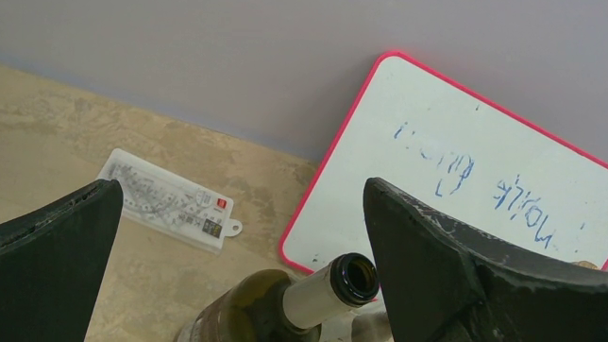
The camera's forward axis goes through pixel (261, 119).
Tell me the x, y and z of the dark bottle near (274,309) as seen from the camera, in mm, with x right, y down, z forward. (8, 130, 276)
